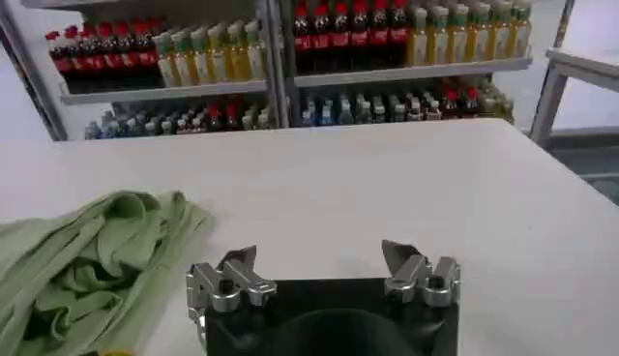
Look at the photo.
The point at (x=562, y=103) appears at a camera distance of 1911 mm.
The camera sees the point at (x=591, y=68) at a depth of 879 mm.
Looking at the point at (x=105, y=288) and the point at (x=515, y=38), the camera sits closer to the point at (x=105, y=288).
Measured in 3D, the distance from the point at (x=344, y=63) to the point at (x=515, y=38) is 627 mm.
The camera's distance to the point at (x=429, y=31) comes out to 1168 mm.
